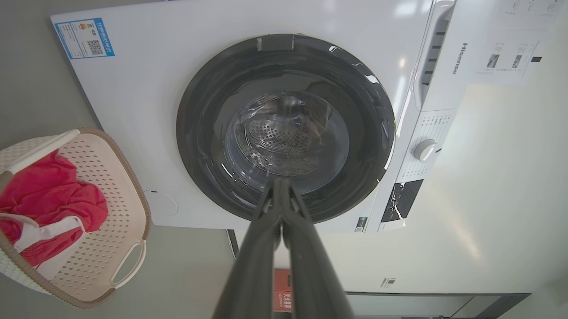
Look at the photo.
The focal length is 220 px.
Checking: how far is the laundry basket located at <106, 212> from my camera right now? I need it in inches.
I'd estimate 19.5in.
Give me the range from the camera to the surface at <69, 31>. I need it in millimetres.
Estimated at 447mm.
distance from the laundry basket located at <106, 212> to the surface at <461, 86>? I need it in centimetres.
approx 87.6cm
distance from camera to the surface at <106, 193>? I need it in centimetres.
I'd estimate 51.0cm.
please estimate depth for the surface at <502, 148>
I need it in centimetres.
About 78.7cm from the camera.
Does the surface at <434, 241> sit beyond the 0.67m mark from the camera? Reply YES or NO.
YES
